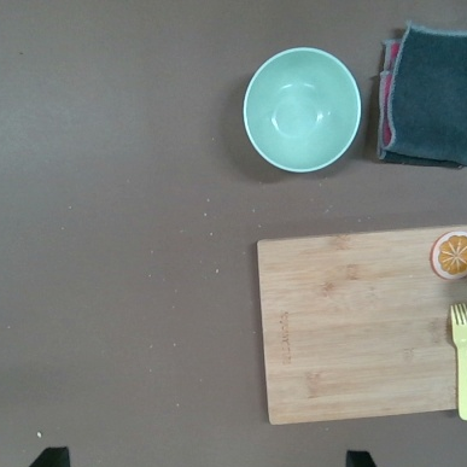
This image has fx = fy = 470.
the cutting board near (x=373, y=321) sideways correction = 0.173 meters right.
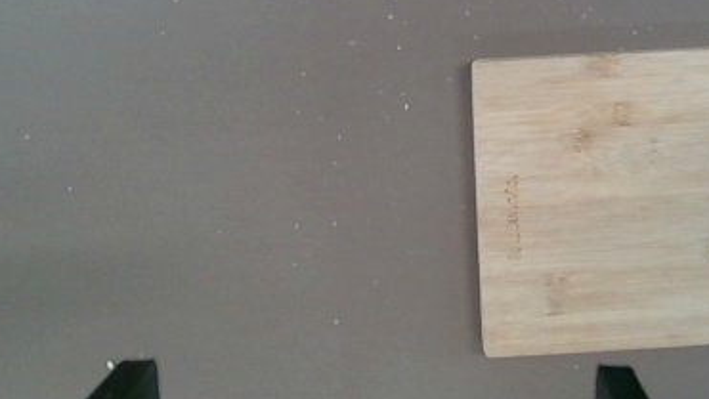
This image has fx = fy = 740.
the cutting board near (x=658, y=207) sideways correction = 0.187 meters right.
